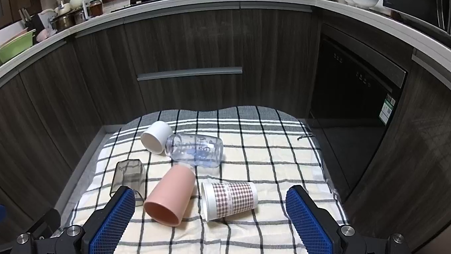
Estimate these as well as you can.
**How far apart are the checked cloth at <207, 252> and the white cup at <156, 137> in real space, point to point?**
around 11.0 inches

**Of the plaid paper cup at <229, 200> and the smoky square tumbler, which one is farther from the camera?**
the smoky square tumbler

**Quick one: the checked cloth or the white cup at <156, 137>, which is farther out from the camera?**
the white cup

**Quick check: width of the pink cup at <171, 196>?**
around 2.6 inches

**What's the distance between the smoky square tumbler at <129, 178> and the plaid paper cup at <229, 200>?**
around 9.4 inches

